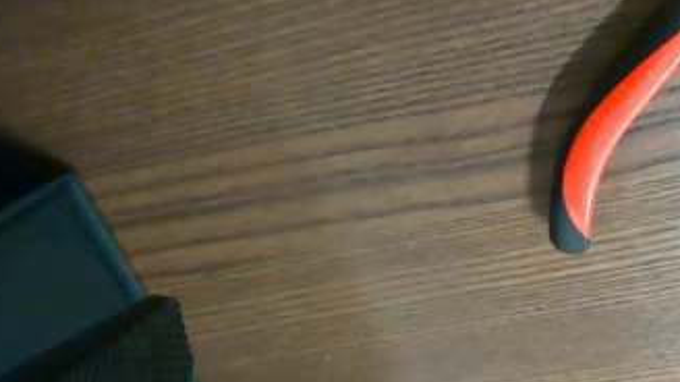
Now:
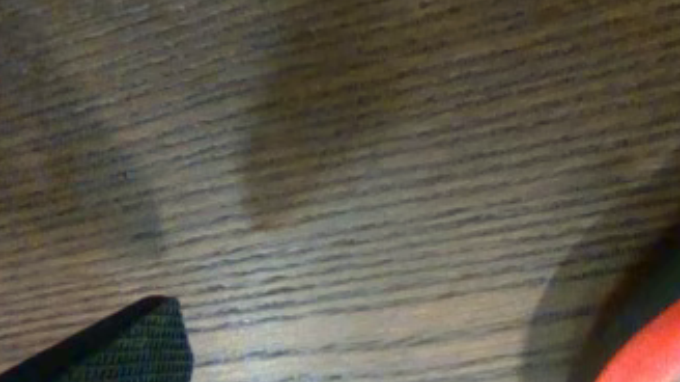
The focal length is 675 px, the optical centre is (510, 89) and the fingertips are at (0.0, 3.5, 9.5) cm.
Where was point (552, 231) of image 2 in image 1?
[551, 54]
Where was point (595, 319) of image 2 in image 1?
[575, 117]
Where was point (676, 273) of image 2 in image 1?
[620, 69]
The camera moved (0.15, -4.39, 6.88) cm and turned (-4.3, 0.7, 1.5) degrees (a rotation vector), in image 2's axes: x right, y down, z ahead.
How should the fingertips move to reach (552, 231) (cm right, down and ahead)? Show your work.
Same point in image 1: (551, 54)
Lens distortion: small
Corrected for the turn = (551, 54) rotated by (4.3, -0.7, -1.5) degrees = (541, 2)
Parallax in y = 2 − 231 = -229 px
Pixels from centre = 2 − 89 = -87 px
Depth = (focal length × move down − pixels from centre × move ahead) ÷ parallax = (675 × (-4.39) − (-87) × 6.88) ÷ (-229) = (-2963.25 − (-598.56)) ÷ (-229) = -2364.69 ÷ (-229) = 10.3 cm
Right of the camera = (x − centre x) × depth ÷ focal length = (552 − 510) × 10.3 ÷ 675 = 0.6 cm
Down from the camera = (y − centre y) × depth ÷ focal length = (231 − 89) × 10.3 ÷ 675 = 2.2 cm
From the fingertips = (right, down, depth) − fingertips = (0.6, 2.2, 10.3) − (0.0, 3.5, 9.5) = (0.6, -1.3, 0.8) cm
Between the fingers? maybe
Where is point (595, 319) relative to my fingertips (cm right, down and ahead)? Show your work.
Same point in image 1: (575, 117)
Lens distortion: small
Corrected for the turn = (575, 117) rotated by (4.3, -0.7, -1.5) degrees = (567, 65)
Parallax in y = 65 − 319 = -254 px
Pixels from centre = 65 − 89 = -24 px
Depth = (focal length × move down − pixels from centre × move ahead) ÷ parallax = (675 × (-4.39) − (-24) × 6.88) ÷ (-254) = (-2963.25 − (-165.12)) ÷ (-254) = -2798.13 ÷ (-254) = 11.0 cm
Right of the camera = (x − centre x) × depth ÷ focal length = (595 − 510) × 11.0 ÷ 675 = 1.4 cm
Down from the camera = (y − centre y) × depth ÷ focal length = (319 − 89) × 11.0 ÷ 675 = 3.7 cm
From the fingertips = (right, down, depth) − fingertips = (1.4, 3.7, 11.0) − (0.0, 3.5, 9.5) = (1.4, 0.2, 1.5) cm
Between the fingers? maybe
